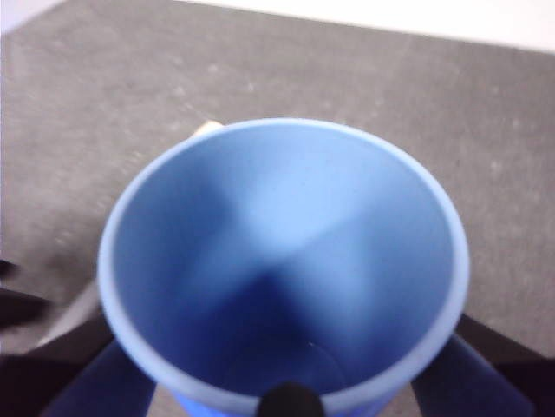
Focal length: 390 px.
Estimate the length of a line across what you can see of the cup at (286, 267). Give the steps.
Physical size: about 7.1 cm
Edge pixels: (97, 267), (468, 267)
Size in the image = 468 - 97 = 371 px
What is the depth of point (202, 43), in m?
0.637
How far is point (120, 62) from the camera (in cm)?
61.0
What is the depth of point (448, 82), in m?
0.527
